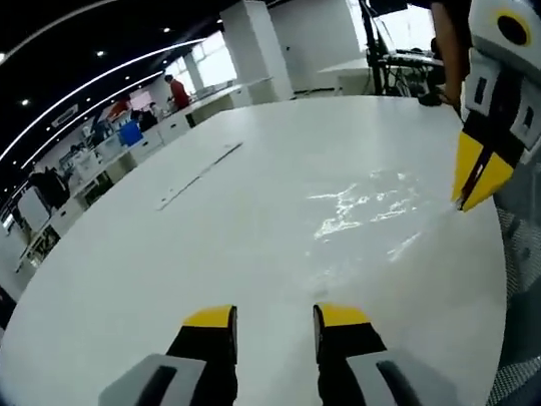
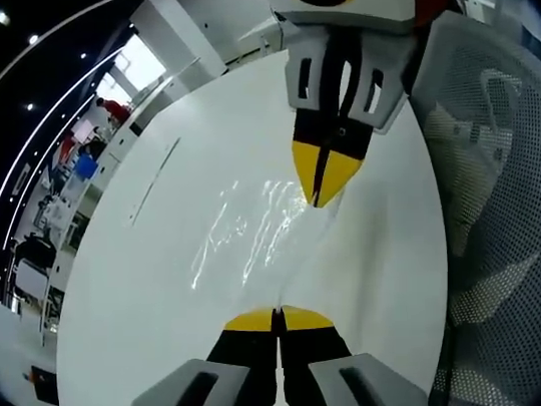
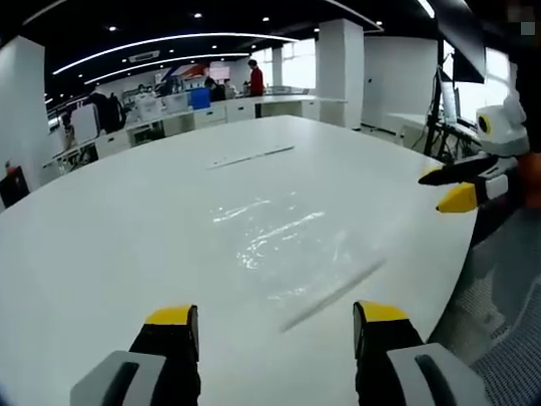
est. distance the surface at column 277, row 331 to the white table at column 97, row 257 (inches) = 12.4
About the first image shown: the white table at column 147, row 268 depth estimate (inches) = 11.2
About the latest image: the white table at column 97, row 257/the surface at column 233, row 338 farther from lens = white table at column 97, row 257
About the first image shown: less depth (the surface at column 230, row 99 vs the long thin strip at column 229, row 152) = long thin strip at column 229, row 152
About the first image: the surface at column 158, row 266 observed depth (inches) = 11.1
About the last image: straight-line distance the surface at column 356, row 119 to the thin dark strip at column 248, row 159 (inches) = 182.5
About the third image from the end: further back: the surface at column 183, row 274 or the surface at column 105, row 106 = surface at column 105, row 106
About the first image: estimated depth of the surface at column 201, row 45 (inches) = 179.7
